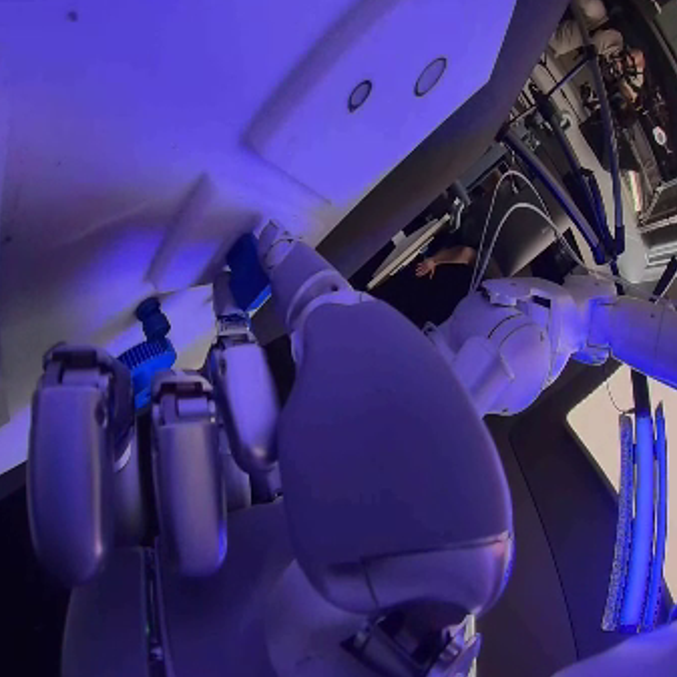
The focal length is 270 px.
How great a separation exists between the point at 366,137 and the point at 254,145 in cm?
6.9

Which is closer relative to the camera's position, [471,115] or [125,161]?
[125,161]

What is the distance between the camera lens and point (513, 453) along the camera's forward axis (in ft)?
6.75

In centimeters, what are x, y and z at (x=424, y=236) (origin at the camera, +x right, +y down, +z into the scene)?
(48.8, -45.0, 145.0)

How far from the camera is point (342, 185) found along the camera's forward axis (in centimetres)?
16.0

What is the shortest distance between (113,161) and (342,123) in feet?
0.29

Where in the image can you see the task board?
(59, 103)

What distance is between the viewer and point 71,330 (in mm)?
78

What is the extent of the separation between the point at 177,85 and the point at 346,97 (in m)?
0.06

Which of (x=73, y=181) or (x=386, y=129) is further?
(x=386, y=129)

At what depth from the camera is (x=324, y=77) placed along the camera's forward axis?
75mm

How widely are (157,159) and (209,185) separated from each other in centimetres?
2.4

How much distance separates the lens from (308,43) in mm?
65

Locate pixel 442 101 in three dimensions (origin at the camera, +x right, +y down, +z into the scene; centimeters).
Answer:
(7.5, -12.5, 15.2)

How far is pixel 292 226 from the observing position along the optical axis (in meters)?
0.16

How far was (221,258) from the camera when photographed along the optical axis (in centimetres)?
12.5

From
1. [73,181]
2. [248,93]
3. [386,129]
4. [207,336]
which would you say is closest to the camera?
[73,181]

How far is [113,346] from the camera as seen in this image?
115 mm
